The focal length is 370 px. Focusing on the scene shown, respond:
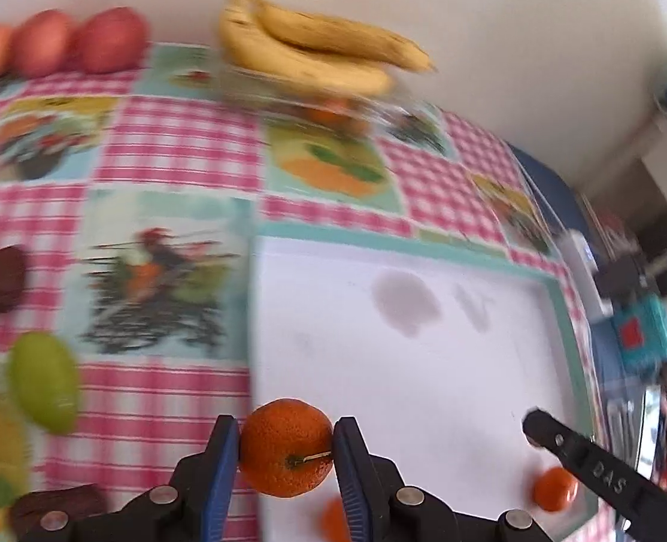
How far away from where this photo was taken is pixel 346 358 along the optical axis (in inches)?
8.73

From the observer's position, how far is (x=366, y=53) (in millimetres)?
313

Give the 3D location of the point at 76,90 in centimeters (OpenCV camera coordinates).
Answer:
(-23.4, -18.9, 26.1)

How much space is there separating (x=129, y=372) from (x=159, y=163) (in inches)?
6.10

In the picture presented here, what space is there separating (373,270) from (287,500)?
164 millimetres

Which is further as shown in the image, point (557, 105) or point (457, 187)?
point (557, 105)

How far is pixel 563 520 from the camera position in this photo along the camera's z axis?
22.7 cm

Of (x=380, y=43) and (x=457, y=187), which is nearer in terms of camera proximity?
(x=380, y=43)

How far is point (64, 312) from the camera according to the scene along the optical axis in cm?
16.9

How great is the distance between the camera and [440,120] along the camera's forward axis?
460mm

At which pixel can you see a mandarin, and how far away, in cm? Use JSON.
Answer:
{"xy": [287, 446], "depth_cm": 10.9}

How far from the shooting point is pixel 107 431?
14.8 centimetres

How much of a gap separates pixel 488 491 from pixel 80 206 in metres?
0.35

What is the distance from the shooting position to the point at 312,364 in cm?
21.1

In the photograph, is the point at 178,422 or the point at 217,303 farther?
the point at 217,303

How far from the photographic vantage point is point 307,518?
163 mm

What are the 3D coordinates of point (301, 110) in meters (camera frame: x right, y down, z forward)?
(-0.026, -0.153, 0.324)

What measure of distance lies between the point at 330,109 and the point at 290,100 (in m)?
0.04
